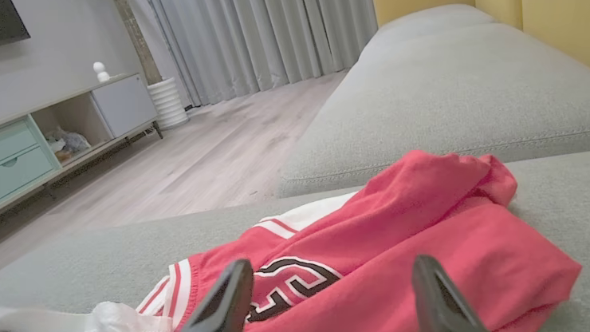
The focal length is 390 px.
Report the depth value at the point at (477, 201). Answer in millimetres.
It's roughly 212 millimetres from the lens.

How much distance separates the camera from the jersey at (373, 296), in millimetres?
I'd say 180 millimetres.

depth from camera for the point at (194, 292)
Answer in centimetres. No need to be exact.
It's roughly 27 centimetres from the lens.

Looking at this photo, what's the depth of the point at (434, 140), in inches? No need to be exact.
It's about 22 inches away.

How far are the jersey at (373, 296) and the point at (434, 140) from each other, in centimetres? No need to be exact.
roughly 41 centimetres

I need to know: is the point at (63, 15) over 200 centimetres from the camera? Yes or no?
Yes.

